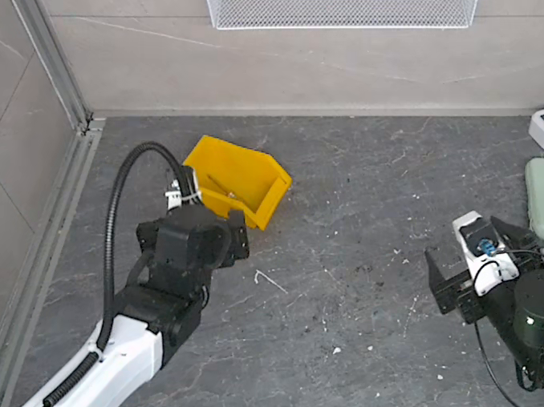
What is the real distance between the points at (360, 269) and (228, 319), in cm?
23.4
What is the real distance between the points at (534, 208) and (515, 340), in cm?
46.5
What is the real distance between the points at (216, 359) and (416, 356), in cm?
31.0
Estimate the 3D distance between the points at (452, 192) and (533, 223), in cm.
15.8
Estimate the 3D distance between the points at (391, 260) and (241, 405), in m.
0.337
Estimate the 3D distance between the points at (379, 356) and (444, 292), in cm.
26.4
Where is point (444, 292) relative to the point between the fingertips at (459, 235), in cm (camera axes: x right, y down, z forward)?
-3.3, 5.9, -7.3
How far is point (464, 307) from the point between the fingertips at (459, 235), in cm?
11.0
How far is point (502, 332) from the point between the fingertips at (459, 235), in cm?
15.0
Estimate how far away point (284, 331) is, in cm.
92.9
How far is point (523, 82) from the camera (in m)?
1.223
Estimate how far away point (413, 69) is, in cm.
119.1
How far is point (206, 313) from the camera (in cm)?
95.2
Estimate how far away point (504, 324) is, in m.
0.642
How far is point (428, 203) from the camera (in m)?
1.092
